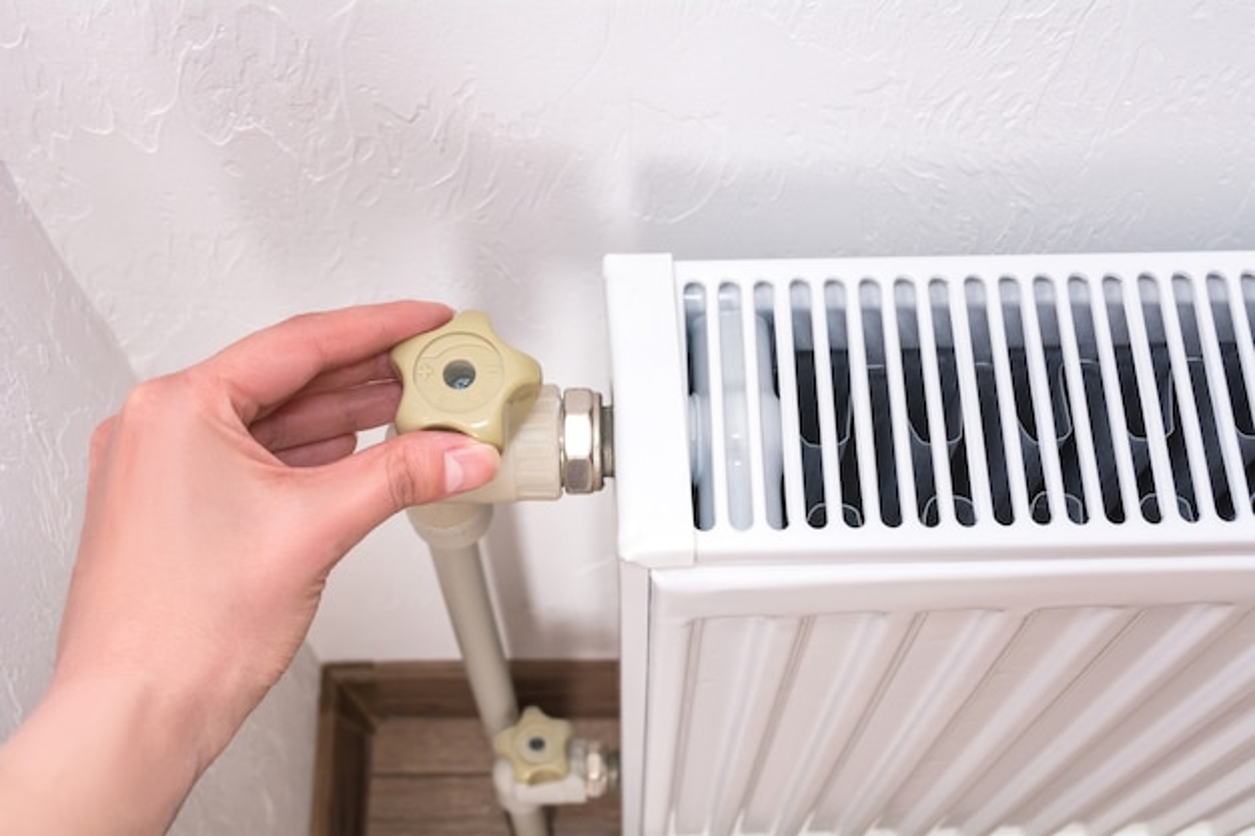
What depth does the camera see the radiator valve at (504, 411) at (centimetres)? Tell me briefly.
Looks like 66.1cm.
Need depth of the chrome valve nut at (582, 442) from the camera. Report lengths in centimetres. Tell me briefly.
Depth: 67.8cm.
Distance of the spot at (1089, 313) from camera < 120cm? True or false?
True
What is the distance between the camera and the spot at (23, 630) (centimetres)? Tell me briefly.
Depth: 74.6cm.
Is the spot at (1013, 237) in excess of 40cm from the lens? True or false?
True
